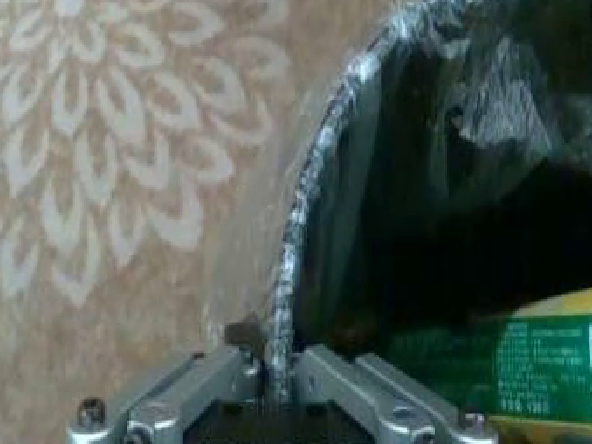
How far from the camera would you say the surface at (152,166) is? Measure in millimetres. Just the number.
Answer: 566
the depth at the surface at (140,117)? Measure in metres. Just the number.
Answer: 0.577
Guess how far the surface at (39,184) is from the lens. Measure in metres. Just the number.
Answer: 0.556
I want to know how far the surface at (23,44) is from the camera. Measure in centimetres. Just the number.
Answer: 59.0
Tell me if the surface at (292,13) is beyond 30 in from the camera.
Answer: No
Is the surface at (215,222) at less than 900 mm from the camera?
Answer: Yes
